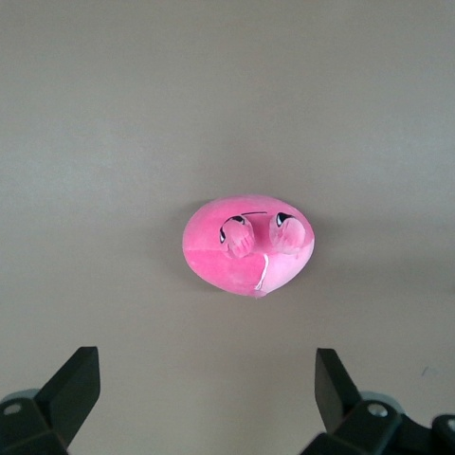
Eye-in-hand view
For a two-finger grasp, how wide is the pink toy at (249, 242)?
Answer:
17cm.
